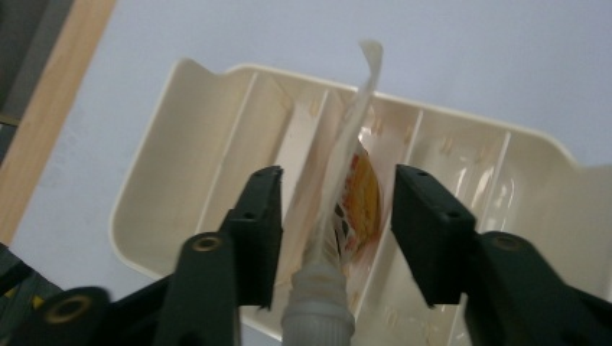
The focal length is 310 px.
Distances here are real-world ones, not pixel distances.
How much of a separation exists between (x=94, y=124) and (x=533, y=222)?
14.76 inches

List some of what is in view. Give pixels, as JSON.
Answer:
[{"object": "white ribbed tube", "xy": [318, 322]}, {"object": "packet", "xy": [364, 202]}, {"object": "divider wall", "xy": [318, 153]}]

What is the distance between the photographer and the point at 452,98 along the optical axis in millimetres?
231

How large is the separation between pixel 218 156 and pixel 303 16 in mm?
143

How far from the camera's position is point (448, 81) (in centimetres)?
23.3

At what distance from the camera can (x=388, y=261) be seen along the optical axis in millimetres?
221

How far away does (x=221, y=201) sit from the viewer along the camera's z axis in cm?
20.4

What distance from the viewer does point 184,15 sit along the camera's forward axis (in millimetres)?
301

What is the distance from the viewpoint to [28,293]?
1.052m

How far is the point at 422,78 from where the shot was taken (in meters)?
0.238

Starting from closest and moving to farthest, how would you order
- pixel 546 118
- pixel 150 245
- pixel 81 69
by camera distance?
pixel 150 245, pixel 546 118, pixel 81 69

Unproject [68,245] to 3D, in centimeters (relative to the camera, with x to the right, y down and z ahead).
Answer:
(-22.2, 6.9, 29.2)

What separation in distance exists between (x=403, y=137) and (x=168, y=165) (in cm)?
16.2

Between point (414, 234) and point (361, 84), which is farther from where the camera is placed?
point (361, 84)

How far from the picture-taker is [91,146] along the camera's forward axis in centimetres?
30.4

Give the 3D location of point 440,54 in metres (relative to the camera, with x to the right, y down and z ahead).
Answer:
(0.104, -0.091, 0.237)

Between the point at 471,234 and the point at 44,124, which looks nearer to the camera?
the point at 471,234

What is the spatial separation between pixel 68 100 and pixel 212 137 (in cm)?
23.6
